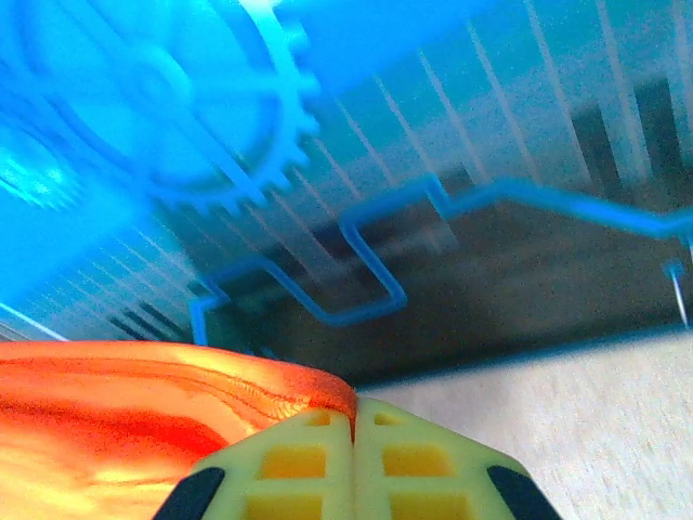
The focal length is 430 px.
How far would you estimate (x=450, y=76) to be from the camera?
0.316 metres

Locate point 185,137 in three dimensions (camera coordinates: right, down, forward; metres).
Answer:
(-0.151, -0.118, 0.393)

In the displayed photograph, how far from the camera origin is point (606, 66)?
29.3 cm

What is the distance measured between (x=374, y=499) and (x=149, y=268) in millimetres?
553

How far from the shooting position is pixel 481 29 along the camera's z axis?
0.950ft

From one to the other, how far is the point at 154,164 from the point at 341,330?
30.7 centimetres

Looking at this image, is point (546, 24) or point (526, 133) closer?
point (546, 24)

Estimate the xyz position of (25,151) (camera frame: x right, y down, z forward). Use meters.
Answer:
(-0.333, -0.117, 0.433)

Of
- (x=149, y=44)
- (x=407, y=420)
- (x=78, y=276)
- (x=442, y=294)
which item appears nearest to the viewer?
(x=407, y=420)

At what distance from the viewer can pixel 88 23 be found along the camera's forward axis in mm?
328

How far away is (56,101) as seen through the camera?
15.12 inches

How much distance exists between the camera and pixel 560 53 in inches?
11.50

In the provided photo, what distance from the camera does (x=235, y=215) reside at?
45.4 centimetres

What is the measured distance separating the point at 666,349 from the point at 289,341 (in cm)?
45.8

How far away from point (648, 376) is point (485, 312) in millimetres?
176

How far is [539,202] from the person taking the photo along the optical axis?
1.254 ft

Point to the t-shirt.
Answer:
(161, 412)

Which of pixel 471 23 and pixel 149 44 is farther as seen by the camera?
pixel 149 44
